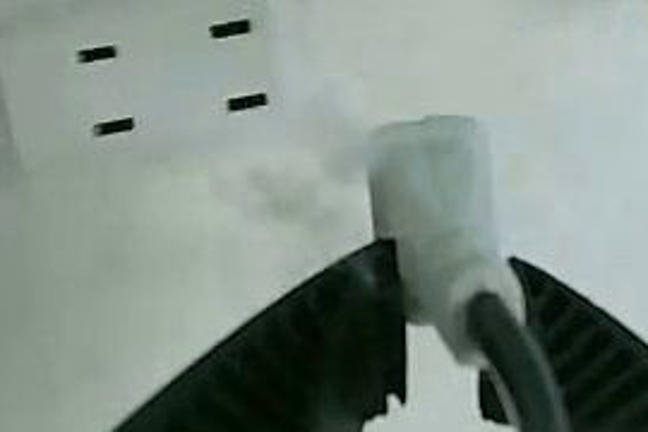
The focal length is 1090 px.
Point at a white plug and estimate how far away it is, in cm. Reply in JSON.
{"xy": [430, 198], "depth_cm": 13.6}
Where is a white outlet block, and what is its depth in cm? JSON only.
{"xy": [142, 70], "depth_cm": 19.5}
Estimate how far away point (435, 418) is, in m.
0.200
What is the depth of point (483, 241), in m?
0.131
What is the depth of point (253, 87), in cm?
19.7
